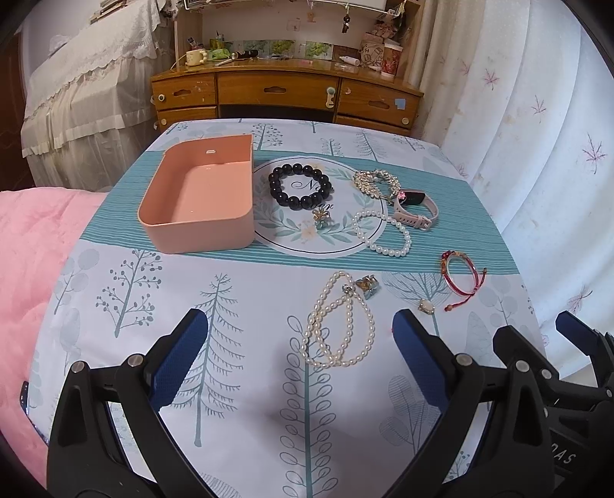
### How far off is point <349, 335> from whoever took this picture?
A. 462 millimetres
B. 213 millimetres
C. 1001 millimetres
B.

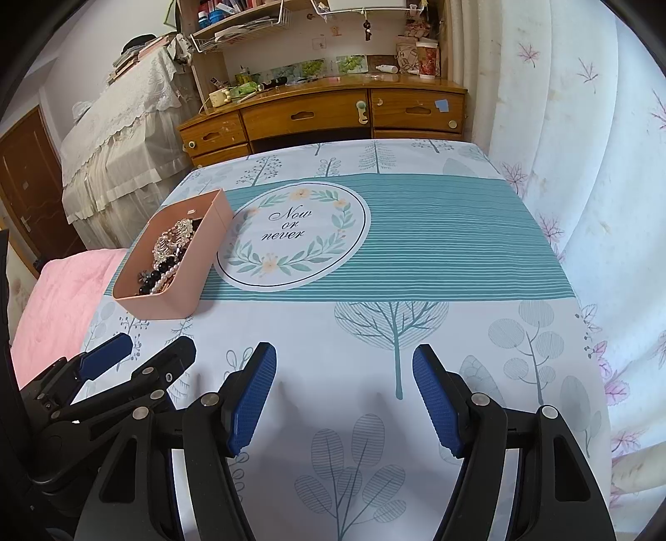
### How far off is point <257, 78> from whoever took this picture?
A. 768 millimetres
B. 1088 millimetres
B.

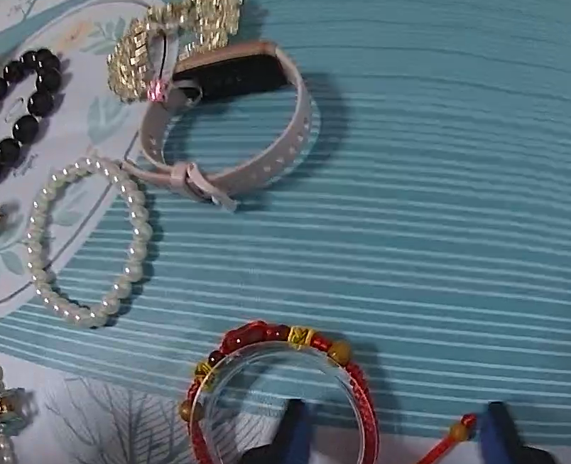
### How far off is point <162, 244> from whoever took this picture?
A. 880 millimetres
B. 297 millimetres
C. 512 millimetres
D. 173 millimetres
D.

